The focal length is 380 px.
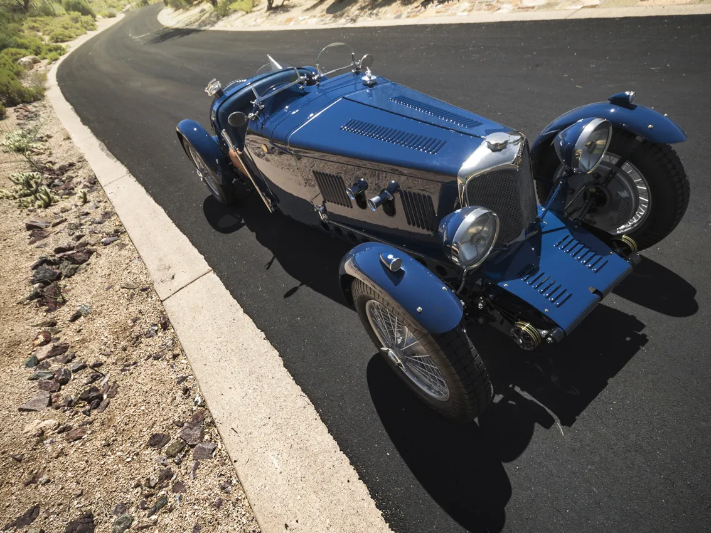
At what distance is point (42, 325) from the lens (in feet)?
13.1

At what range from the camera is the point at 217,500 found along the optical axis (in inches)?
99.3

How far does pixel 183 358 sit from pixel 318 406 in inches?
55.5

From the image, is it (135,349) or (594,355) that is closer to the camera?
(594,355)

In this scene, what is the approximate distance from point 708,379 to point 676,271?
1.05 m

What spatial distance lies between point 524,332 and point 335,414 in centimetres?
148

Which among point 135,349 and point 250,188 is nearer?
point 135,349

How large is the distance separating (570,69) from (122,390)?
790 centimetres

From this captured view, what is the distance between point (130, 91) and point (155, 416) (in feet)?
40.6

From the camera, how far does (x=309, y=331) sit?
11.5ft

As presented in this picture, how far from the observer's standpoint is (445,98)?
6734mm

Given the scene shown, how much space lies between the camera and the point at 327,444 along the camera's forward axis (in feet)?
8.86

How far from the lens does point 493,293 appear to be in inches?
105

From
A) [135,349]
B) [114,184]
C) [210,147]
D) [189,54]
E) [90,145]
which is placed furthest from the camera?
[189,54]

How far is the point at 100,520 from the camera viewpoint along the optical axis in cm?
254

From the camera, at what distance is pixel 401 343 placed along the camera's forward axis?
2644mm

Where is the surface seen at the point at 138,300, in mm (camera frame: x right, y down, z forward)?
(-2371, 367, 4177)

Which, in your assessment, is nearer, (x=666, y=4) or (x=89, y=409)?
(x=89, y=409)

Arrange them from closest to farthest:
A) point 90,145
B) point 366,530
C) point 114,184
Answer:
point 366,530 < point 114,184 < point 90,145

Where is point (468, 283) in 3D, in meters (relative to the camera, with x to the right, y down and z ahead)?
(0.82, 0.13, 2.79)

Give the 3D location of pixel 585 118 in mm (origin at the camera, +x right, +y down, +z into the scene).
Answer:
(1789, -1152, 2974)

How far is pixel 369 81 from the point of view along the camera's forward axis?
3797 mm

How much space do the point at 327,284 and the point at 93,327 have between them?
2.45 m
